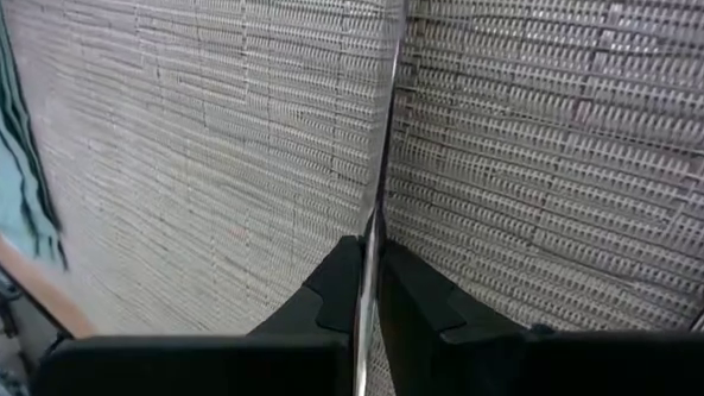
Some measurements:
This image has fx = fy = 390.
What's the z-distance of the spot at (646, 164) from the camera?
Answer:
It's about 7.3 cm away.
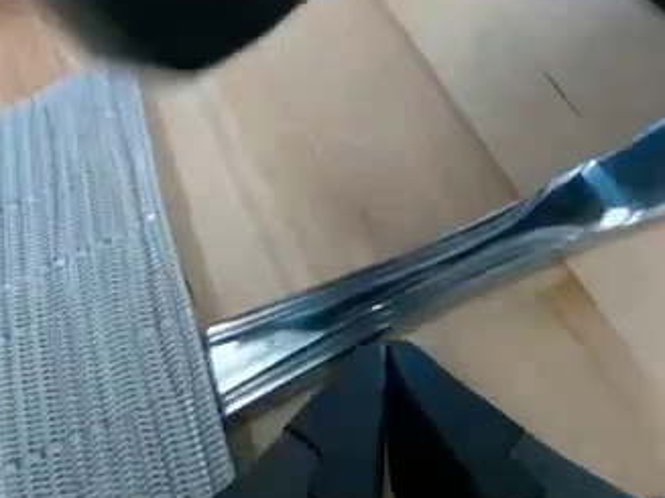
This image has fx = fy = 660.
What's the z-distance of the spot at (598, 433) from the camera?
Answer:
It's about 11.3 cm away.
